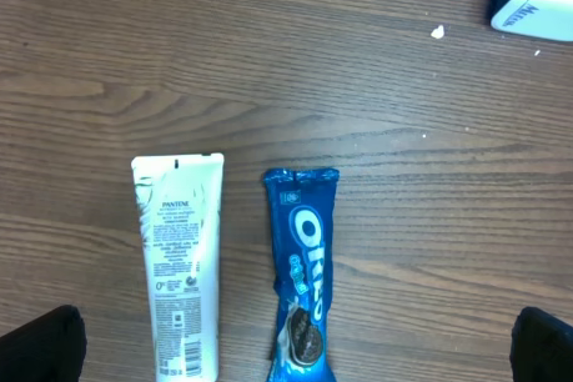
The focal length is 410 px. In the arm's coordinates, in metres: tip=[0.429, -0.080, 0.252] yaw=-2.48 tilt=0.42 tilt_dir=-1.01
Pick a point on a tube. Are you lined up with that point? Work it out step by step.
Tube: pixel (179, 180)
Where the gripper would land: (278, 219)
Gap right in the picture ≈ -0.083 m
Gap up in the picture ≈ 0.030 m
Picture right, in the arm's axes = (cos(yaw), sin(yaw)) = (cos(-2.48), sin(-2.48)) = (-0.789, -0.614)
Picture up, in the arm's axes = (-sin(yaw), cos(yaw)) = (0.614, -0.789)
Move = gap right × picture right + gap up × picture up = -0.083 × (-0.789, -0.614) + 0.030 × (0.614, -0.789) = (0.084, 0.027) m
Target = tip + move = (0.429, -0.080) + (0.084, 0.027) = (0.513, -0.053) m
Length of the move = √(0.084² + 0.027²) = 0.088 m
Lined up (within 0.02 m)? 0.088 ≥ 0.02, so no
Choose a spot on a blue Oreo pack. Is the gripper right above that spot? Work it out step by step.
Blue Oreo pack: pixel (300, 190)
Where the gripper would land: (278, 219)
Gap right in the picture ≈ 0.017 m
Gap up in the picture ≈ 0.023 m
Picture right, in the arm's axes = (cos(yaw), sin(yaw)) = (cos(-2.48), sin(-2.48)) = (-0.789, -0.614)
Picture up, in the arm's axes = (-sin(yaw), cos(yaw)) = (0.614, -0.789)
Move = gap right × picture right + gap up × picture up = 0.017 × (-0.789, -0.614) + 0.023 × (0.614, -0.789) = (0.001, -0.029) m
Target = tip + move = (0.429, -0.080) + (0.001, -0.029) = (0.430, -0.109) m
Length of the move = √(0.001² + (-0.029)²) = 0.029 m
Lined up (within 0.02 m)? 0.029 ≥ 0.02, so no
